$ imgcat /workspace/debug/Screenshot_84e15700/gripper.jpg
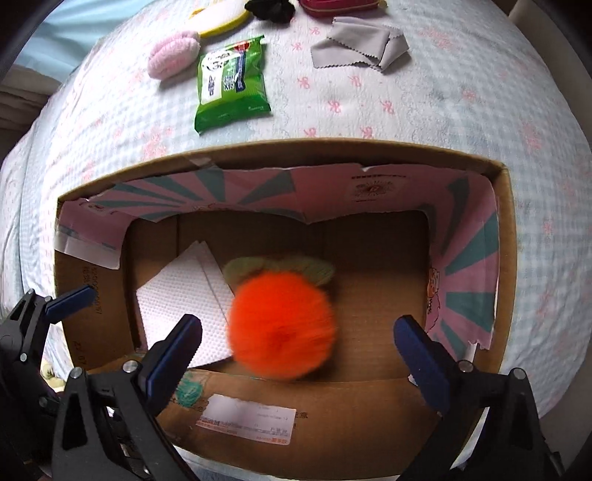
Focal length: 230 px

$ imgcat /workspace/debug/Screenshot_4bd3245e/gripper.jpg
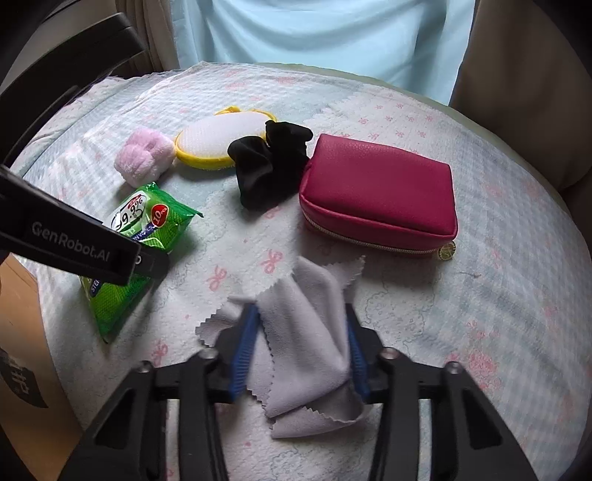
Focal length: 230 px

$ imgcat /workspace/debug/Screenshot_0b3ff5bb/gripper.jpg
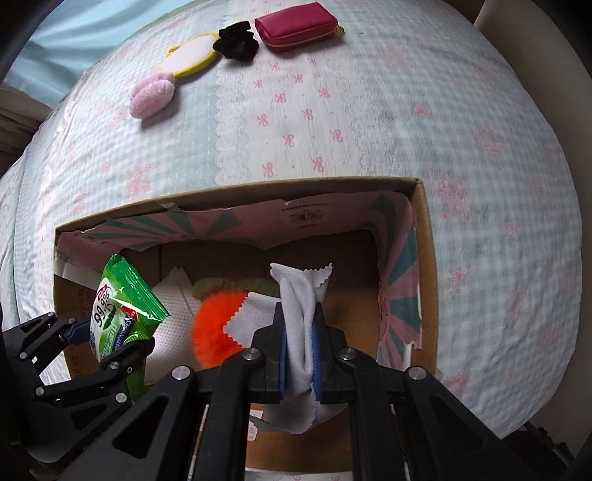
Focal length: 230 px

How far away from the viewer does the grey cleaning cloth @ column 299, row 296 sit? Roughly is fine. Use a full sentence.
From the viewpoint of this photo, the grey cleaning cloth @ column 299, row 296 is 11 cm away.
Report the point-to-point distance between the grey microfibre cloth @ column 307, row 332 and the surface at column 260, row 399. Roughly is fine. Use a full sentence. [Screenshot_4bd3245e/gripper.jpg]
The actual distance between the grey microfibre cloth @ column 307, row 332 and the surface at column 260, row 399 is close to 4 cm.
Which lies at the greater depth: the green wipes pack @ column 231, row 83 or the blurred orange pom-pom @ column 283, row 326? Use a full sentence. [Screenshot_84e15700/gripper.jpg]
Of the pair the green wipes pack @ column 231, row 83 and the blurred orange pom-pom @ column 283, row 326, the one farther out is the green wipes pack.
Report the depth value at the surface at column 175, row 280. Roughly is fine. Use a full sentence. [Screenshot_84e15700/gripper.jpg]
The surface at column 175, row 280 has a depth from the camera of 18 cm.
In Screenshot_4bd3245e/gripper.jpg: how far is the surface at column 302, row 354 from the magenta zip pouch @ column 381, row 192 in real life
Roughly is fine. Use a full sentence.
The segment joining the magenta zip pouch @ column 381, row 192 and the surface at column 302, row 354 has a length of 9 cm.
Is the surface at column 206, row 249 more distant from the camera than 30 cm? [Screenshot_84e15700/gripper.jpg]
nope
